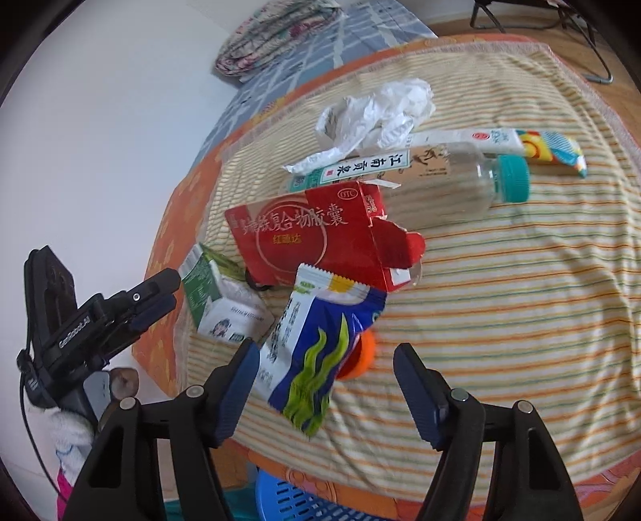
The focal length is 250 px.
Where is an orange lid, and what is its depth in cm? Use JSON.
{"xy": [359, 360], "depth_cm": 14.8}
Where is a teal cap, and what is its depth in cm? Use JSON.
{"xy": [513, 169], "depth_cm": 10.5}
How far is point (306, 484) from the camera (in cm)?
16.1
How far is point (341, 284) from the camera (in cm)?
15.2
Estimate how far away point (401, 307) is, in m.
0.162
